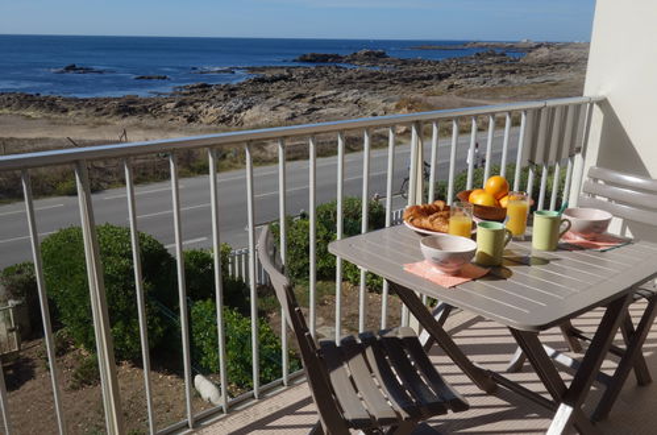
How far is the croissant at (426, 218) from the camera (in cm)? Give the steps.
Edges: (402, 216), (450, 216)
Actual span ≈ 17.6 cm
Apparent span = 450 - 402 = 48 px
Focal length ≈ 560 px
Depth = focal length * actual span / apparent span = 560 * 17.6 / 48 = 205.3 cm
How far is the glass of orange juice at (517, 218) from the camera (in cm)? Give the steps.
Edges: (522, 192), (512, 237)
Actual span ≈ 16.5 cm
Apparent span = sqrt((522 - 512)^2 + (237 - 192)^2) = 46 px
Depth = focal length * actual span / apparent span = 560 * 16.5 / 46 = 200.9 cm
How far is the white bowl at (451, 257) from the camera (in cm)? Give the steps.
Edges: (420, 250), (476, 250)
Actual span ≈ 17.1 cm
Apparent span = 476 - 420 = 56 px
Depth = focal length * actual span / apparent span = 560 * 17.1 / 56 = 171.0 cm
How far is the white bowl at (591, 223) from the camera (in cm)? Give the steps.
Edges: (563, 213), (610, 222)
Actual span ≈ 17.5 cm
Apparent span = sqrt((610 - 563)^2 + (222 - 213)^2) = 48 px
Depth = focal length * actual span / apparent span = 560 * 17.5 / 48 = 204.2 cm
